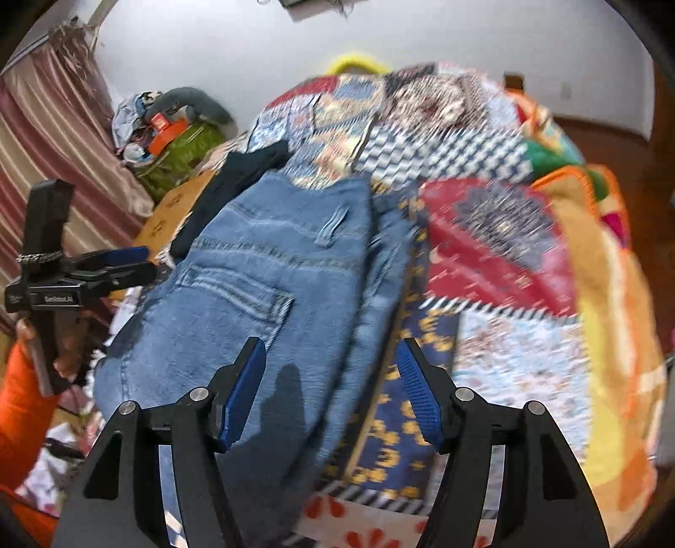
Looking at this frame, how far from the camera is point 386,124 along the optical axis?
0.353 metres

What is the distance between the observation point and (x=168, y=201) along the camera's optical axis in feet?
2.720

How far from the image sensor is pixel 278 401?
0.124 meters

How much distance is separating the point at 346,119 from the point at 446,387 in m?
0.566

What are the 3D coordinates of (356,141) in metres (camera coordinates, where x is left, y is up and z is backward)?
(-0.039, 0.206, -0.348)

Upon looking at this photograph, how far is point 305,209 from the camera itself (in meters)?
0.226

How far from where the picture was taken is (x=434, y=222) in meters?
0.229

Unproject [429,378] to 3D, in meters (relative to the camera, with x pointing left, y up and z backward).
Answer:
(-0.034, -0.034, -0.081)

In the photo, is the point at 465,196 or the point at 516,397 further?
the point at 465,196

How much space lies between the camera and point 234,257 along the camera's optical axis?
0.639 feet

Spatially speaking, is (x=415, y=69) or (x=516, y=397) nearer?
(x=516, y=397)

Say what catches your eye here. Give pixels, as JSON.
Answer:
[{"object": "striped curtain", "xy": [55, 139]}]

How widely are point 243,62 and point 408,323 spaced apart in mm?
1673

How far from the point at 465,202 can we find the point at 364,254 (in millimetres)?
157

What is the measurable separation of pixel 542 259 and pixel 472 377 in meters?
0.137

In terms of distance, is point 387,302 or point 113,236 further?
point 113,236

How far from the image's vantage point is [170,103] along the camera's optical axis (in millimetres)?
1126

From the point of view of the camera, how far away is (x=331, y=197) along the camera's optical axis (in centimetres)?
22.7
